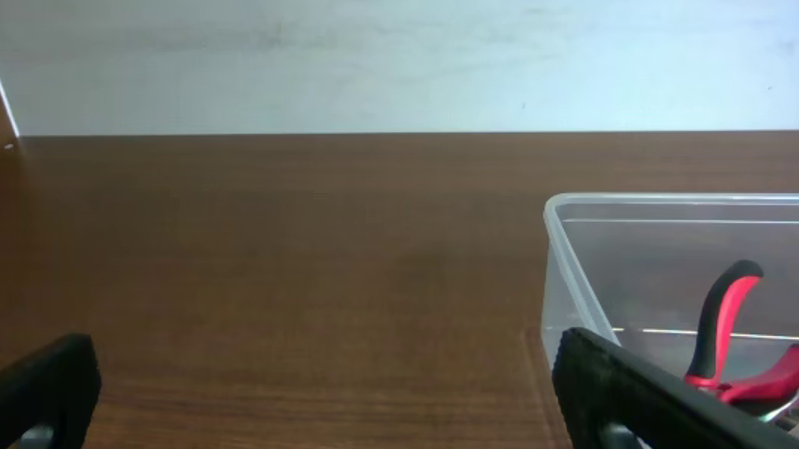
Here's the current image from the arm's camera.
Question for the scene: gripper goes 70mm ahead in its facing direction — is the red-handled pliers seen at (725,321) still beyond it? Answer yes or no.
Yes
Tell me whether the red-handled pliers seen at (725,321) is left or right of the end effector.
I'd say right.
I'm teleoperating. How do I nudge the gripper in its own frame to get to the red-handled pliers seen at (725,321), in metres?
Shift 0.215m to the right, 0.109m down and 0.132m forward.
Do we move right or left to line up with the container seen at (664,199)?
I'm going with right.
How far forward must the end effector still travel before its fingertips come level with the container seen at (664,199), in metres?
Still 0.174m.
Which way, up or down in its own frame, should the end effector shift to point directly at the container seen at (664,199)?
For pointing at the container seen at (664,199), the required vertical shift in the tool frame is down.
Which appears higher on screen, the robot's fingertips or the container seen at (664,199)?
The container seen at (664,199) is higher in the frame.
